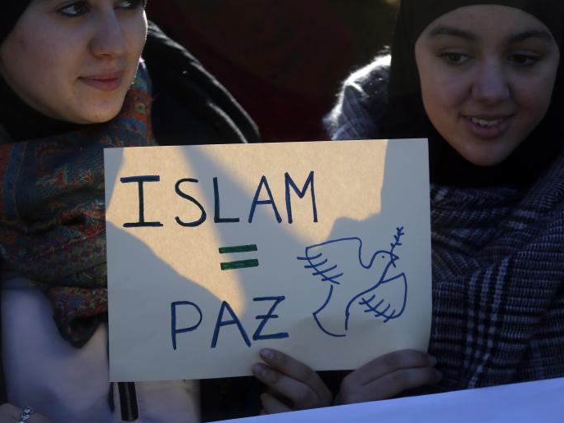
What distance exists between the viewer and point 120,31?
1.55 meters

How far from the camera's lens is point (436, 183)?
1710 millimetres

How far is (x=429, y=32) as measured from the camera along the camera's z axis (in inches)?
63.2

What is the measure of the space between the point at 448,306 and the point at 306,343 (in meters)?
0.32

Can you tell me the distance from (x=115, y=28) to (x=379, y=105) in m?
0.63

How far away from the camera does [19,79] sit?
1589 mm

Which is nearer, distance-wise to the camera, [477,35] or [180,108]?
[477,35]

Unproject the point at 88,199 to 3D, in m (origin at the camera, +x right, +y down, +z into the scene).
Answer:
(-0.38, -0.02, 1.58)

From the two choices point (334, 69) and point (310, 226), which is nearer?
point (310, 226)

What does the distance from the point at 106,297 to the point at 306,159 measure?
0.50 m

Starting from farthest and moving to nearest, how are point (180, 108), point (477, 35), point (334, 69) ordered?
point (334, 69) > point (180, 108) > point (477, 35)

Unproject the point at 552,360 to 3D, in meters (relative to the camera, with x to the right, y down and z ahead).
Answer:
(0.52, 0.28, 1.51)

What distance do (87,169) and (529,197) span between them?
34.7 inches

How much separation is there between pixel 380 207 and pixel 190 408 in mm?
554

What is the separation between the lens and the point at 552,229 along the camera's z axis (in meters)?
1.50

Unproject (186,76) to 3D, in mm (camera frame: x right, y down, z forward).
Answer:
(-231, -326, 1945)

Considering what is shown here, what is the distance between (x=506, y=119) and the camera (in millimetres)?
1581

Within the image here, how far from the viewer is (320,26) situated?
2.74 metres

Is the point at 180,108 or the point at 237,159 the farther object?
the point at 180,108

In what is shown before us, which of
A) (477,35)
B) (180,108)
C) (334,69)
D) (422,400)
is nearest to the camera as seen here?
(422,400)

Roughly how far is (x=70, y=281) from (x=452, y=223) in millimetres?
770

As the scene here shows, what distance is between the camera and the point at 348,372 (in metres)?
1.63

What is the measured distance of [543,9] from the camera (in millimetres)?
1554
